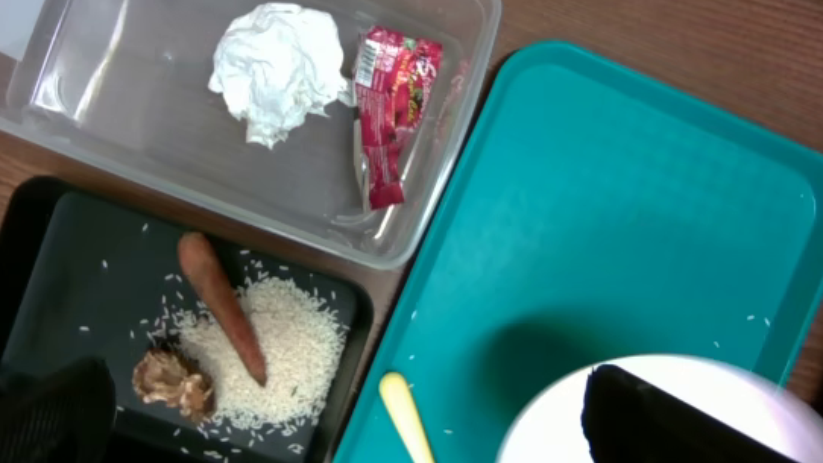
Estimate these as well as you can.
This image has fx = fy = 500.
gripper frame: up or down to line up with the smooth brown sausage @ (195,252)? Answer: down
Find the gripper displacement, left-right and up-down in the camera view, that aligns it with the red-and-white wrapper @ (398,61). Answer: right: 3.5 centimeters and up: 1.0 centimeters
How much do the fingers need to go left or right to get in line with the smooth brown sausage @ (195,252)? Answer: left: 11.4 centimeters
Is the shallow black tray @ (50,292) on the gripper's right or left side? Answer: left
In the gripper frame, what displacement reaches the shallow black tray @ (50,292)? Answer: left: 23.4 centimeters, down: 15.3 centimeters and forward: 24.3 centimeters
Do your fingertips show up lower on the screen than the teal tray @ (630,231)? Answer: yes
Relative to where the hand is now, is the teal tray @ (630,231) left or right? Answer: right
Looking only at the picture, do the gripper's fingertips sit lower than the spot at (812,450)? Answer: no
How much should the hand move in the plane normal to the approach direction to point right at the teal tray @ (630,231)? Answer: right: 22.6 centimeters and down: 11.8 centimeters
